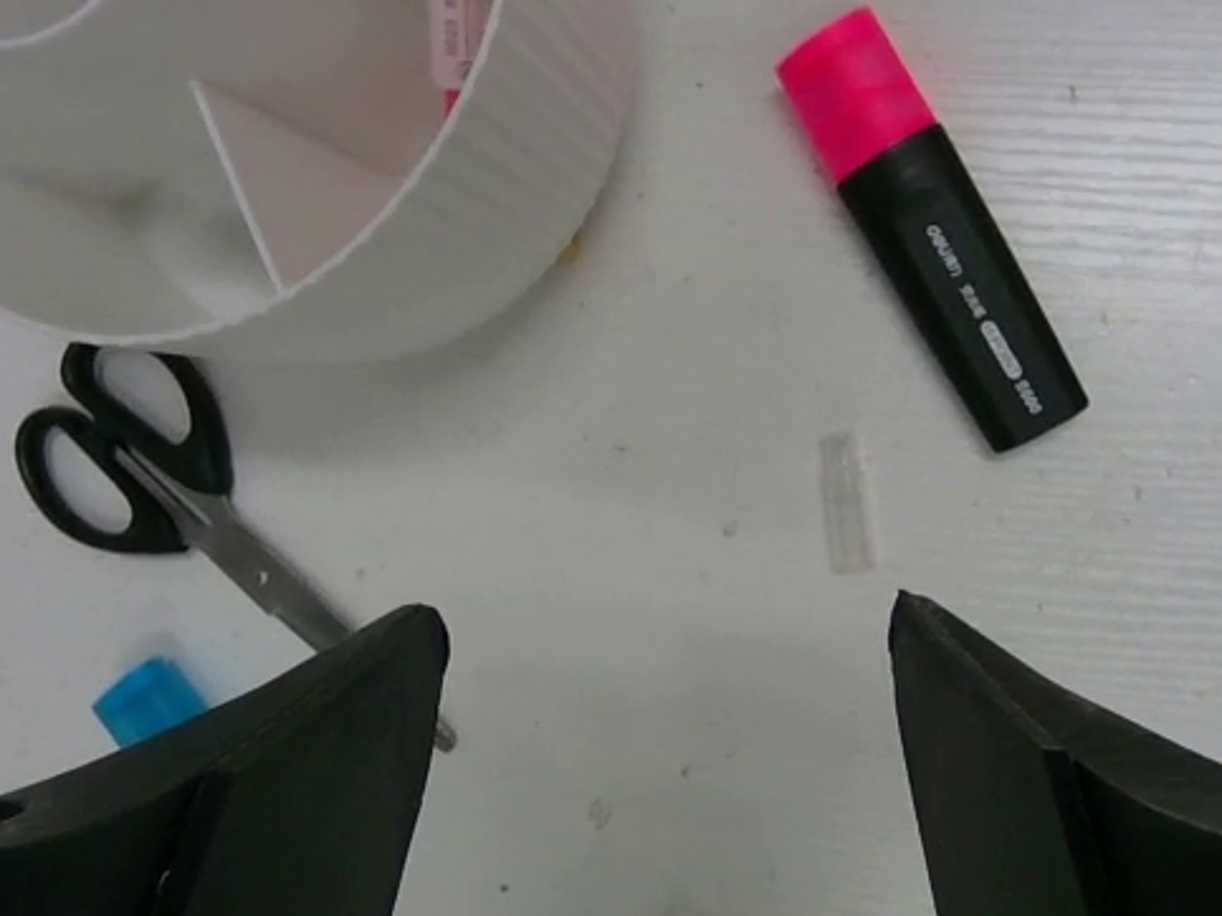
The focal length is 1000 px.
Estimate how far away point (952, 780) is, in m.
0.11
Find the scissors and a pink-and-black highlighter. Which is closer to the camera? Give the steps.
Scissors: at (175, 487), depth ≈ 28.2 cm
Pink-and-black highlighter: at (894, 168), depth ≈ 22.4 cm
Compare the depths: 22.4 < 28.2
Closer: pink-and-black highlighter
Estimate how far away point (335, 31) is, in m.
0.19
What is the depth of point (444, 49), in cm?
18.7
